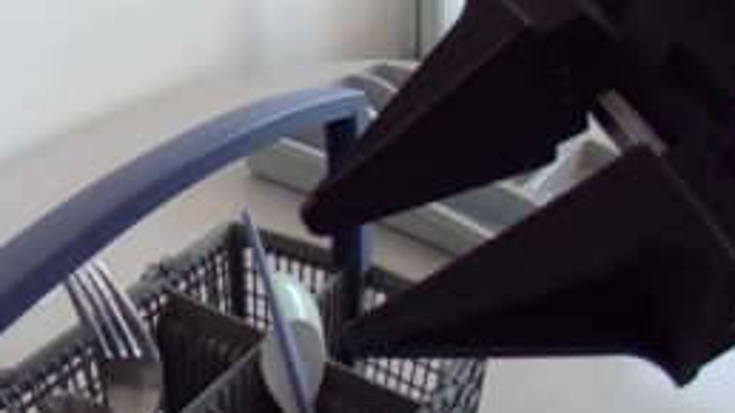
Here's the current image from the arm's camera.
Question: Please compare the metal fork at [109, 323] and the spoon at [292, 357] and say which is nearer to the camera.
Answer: The metal fork

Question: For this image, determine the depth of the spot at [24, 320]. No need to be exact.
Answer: 17 inches

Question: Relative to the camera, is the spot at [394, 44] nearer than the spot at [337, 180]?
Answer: No

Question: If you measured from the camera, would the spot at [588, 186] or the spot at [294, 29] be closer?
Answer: The spot at [588, 186]

